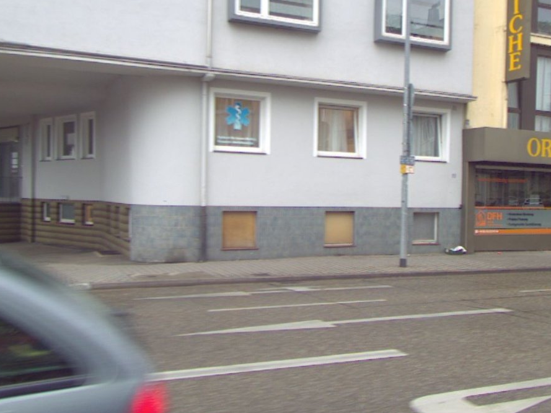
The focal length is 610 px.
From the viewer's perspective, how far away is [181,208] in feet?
46.5

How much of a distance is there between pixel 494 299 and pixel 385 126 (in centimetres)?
764

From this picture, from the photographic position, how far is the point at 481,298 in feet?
32.4

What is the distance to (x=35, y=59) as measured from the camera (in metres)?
12.9

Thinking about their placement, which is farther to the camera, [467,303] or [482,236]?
[482,236]

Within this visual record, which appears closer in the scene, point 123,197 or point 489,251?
point 123,197

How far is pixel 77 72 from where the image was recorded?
51.9ft

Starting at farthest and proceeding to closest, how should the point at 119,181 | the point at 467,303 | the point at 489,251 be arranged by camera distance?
the point at 489,251
the point at 119,181
the point at 467,303

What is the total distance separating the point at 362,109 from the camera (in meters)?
16.2

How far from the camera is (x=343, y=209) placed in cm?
1620

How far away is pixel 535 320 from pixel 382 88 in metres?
8.95

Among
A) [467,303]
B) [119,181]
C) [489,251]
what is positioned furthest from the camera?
[489,251]

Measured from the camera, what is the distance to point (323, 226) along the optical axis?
16.0 m

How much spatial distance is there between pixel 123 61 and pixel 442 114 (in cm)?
915

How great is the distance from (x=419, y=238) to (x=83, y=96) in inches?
418

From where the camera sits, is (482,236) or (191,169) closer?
(191,169)

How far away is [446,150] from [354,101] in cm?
329

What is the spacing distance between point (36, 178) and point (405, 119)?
13.4 meters

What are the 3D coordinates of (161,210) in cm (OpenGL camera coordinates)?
(-265, -8, -1414)

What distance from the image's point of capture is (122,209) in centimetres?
1540

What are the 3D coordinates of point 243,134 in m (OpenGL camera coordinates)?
(-0.81, 1.74, -15.19)

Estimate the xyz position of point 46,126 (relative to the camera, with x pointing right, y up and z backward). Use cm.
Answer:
(-806, 269, -2139)

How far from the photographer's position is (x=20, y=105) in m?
20.2
